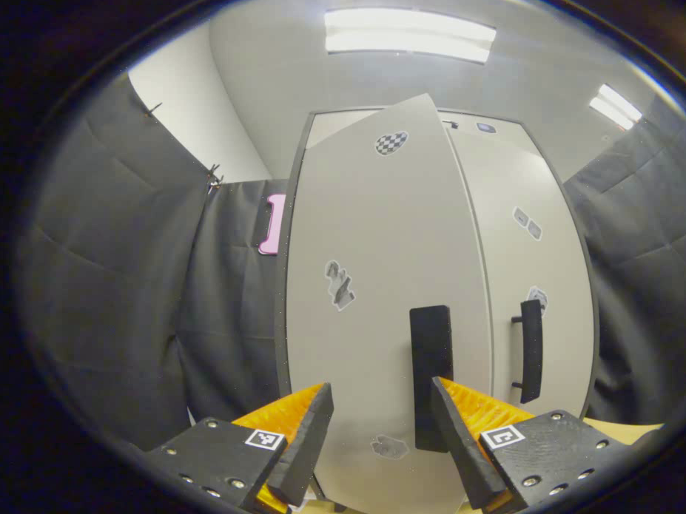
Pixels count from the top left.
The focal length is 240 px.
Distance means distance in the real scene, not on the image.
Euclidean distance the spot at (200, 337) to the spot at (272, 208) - 28.2 in
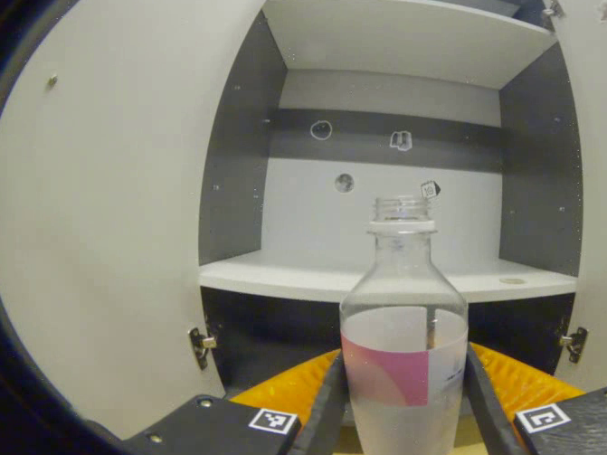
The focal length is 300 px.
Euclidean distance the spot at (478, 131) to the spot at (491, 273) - 14.5 in
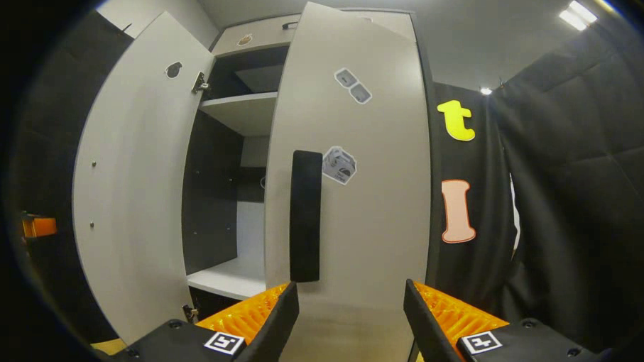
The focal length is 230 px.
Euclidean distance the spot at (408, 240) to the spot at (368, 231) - 2.8 in
